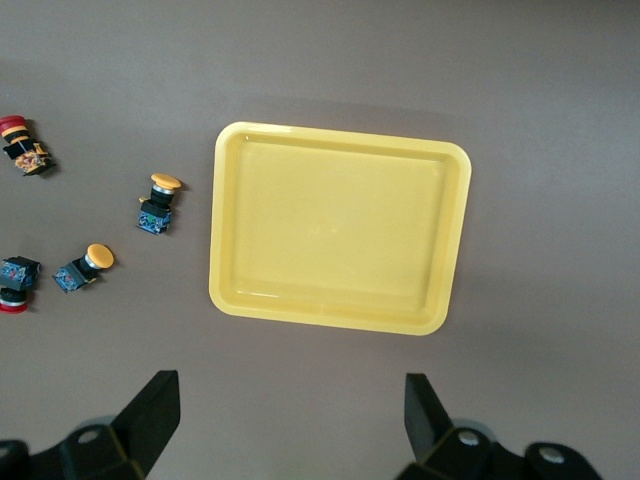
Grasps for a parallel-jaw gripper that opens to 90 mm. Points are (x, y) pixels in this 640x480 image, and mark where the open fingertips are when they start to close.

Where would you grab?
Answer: [[77, 251], [102, 283]]

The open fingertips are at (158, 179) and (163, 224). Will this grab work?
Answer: No

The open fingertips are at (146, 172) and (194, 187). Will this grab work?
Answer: Yes

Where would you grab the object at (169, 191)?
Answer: [[140, 193], [181, 211]]

